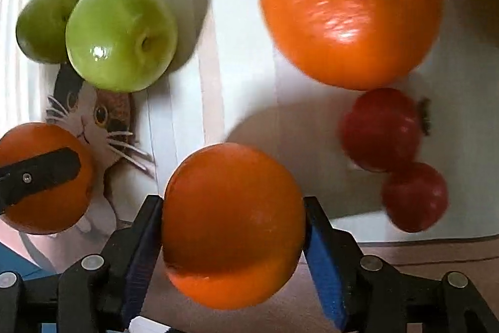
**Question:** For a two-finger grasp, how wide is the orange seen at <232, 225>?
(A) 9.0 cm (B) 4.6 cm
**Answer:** (B)

